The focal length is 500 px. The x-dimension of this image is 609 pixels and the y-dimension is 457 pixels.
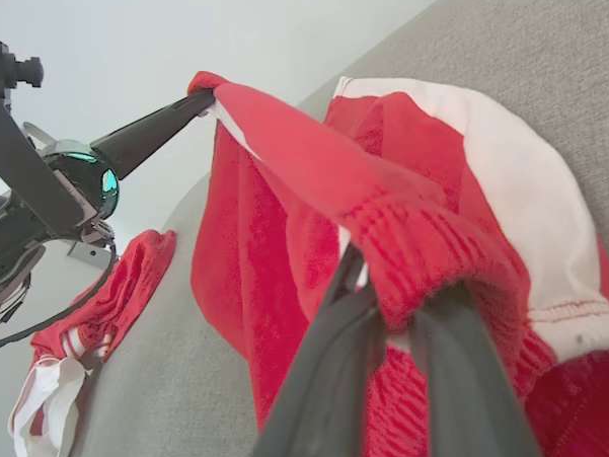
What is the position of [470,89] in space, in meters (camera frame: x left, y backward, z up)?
(-0.080, -0.228, 0.068)

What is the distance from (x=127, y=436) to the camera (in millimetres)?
417

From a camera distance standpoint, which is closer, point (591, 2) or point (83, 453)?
point (591, 2)

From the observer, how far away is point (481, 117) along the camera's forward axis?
0.678ft

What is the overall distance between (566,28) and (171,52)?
65.2cm

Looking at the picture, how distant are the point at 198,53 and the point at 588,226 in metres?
0.693

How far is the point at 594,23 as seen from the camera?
0.623 feet

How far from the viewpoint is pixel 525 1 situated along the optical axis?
24.6cm

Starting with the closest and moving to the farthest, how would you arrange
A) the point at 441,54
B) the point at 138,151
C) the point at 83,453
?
the point at 441,54, the point at 138,151, the point at 83,453

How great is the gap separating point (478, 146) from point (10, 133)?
0.247m

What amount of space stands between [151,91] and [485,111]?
2.403 ft

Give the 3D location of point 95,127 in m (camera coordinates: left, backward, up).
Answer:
(0.366, -0.980, 0.184)

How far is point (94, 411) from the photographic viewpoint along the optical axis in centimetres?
52.4

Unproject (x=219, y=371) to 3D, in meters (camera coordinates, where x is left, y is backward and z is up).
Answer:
(0.050, -0.325, -0.088)

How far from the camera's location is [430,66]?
30.1 centimetres

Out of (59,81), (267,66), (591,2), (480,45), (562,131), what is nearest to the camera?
(562,131)

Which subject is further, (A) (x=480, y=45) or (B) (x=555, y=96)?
(A) (x=480, y=45)

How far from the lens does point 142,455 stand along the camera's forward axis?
1.229ft

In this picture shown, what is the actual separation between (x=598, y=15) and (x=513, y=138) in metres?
0.072

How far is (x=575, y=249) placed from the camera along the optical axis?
0.135m

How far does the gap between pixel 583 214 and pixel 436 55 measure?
0.635 feet

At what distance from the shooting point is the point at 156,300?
516mm

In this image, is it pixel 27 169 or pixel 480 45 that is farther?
pixel 27 169
